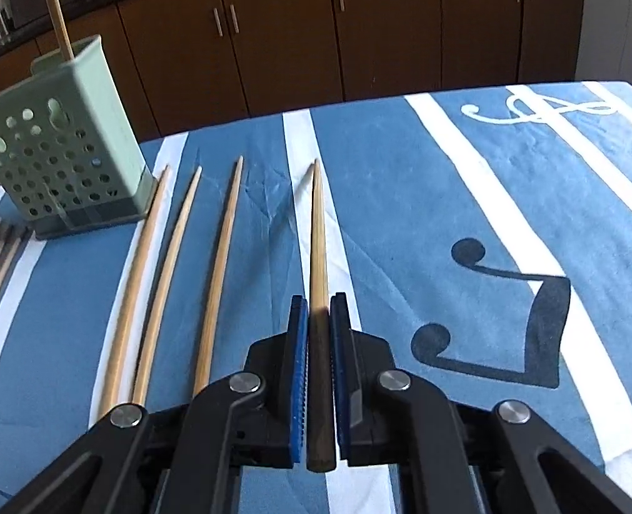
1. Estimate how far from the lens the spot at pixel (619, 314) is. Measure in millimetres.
It's about 180 mm away.
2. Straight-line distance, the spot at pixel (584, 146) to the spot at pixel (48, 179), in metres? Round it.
About 0.48 m.
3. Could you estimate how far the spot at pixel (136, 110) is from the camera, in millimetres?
It's roughly 1336 mm from the lens.
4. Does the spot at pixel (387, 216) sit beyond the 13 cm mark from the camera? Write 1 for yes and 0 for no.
1
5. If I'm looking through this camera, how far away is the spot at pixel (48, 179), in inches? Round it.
The spot at pixel (48, 179) sits about 10 in away.
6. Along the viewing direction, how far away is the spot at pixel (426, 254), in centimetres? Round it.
24 cm.
